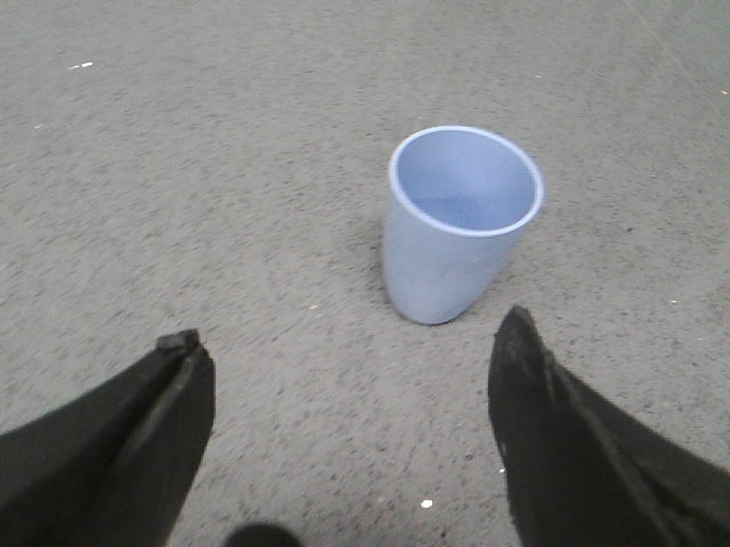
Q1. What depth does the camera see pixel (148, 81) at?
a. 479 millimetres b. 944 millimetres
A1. a

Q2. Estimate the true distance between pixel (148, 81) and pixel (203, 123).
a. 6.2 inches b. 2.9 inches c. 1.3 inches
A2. b

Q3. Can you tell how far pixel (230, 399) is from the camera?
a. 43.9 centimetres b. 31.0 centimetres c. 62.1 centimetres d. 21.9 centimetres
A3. b

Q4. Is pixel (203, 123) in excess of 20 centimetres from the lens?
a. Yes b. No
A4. a

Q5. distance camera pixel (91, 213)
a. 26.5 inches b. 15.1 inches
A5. b

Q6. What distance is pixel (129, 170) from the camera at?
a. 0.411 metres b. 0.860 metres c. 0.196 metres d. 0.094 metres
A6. a

